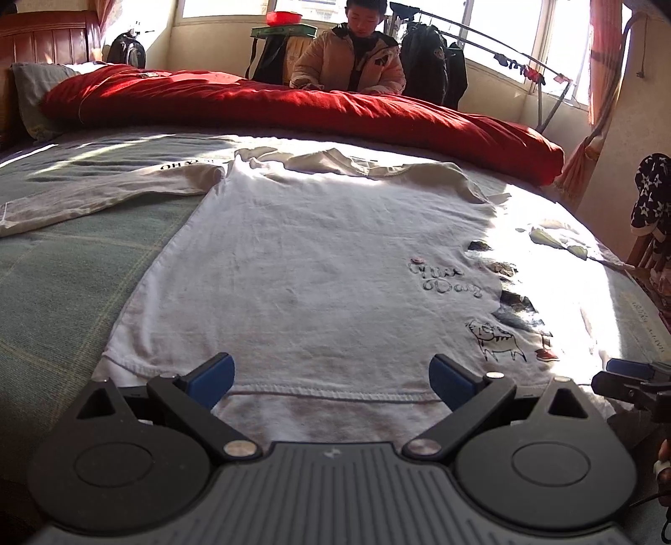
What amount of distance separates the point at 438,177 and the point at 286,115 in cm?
42.8

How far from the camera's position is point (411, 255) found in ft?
1.02

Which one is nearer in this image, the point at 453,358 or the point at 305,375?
the point at 305,375

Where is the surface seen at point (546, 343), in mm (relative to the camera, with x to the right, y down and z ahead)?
(203, 57, 241)

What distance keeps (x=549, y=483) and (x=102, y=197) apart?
0.46 m

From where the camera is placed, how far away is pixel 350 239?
0.31 m

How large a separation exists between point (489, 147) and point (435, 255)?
2.264ft

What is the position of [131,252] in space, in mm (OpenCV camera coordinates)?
(-182, -28, 243)

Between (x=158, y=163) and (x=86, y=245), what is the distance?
0.26m

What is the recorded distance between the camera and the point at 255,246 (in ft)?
0.92

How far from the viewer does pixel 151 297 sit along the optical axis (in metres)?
0.20

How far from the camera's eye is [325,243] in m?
0.30

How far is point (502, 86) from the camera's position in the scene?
2009 mm

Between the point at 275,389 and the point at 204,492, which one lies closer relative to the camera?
the point at 204,492

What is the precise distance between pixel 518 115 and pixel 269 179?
2851 mm

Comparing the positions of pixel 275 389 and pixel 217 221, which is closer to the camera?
pixel 275 389

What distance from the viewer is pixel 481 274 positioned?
30.8cm

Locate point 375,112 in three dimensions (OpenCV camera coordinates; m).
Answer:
(0.113, -0.445, 0.724)

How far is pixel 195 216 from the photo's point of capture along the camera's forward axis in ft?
0.98

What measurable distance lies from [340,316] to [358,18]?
1.45 m

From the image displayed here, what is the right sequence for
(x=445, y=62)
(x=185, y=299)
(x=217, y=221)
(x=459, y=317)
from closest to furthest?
1. (x=185, y=299)
2. (x=459, y=317)
3. (x=217, y=221)
4. (x=445, y=62)

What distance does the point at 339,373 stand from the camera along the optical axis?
0.622ft

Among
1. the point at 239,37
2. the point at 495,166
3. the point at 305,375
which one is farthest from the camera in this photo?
the point at 239,37
